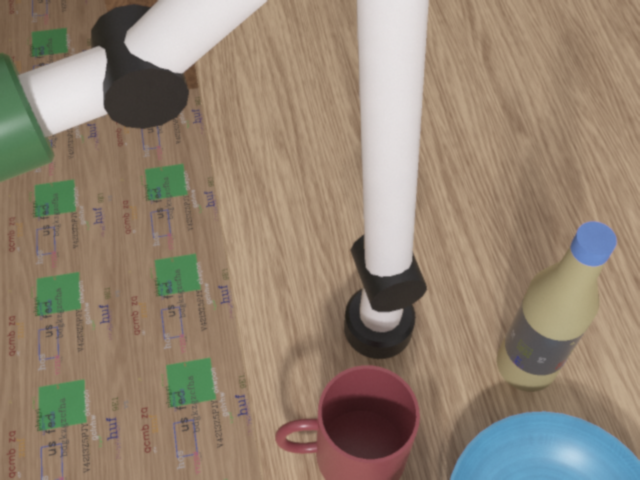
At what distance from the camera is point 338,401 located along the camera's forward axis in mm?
750

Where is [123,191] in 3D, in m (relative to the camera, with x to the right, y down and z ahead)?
(-0.473, -0.117, 1.996)

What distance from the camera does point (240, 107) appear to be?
0.994 m

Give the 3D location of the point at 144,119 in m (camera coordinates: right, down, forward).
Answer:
(-0.112, -0.077, 0.527)

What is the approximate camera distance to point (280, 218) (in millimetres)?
910

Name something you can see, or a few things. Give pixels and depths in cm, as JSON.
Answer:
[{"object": "mug", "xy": [360, 426], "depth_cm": 78.0}]

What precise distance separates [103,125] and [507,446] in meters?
1.602

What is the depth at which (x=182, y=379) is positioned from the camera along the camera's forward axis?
5.708ft

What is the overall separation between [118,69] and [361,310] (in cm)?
38.0

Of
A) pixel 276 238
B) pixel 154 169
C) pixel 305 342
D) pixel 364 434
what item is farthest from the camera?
pixel 154 169

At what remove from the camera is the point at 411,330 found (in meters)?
0.804

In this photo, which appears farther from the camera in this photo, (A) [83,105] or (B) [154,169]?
(B) [154,169]

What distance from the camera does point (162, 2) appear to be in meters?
0.478

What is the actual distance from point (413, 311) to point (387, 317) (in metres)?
0.049

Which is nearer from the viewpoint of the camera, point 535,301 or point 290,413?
point 535,301

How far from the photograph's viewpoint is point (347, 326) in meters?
0.807

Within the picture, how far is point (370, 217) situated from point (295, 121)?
0.373 metres

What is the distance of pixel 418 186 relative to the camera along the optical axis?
0.936 metres
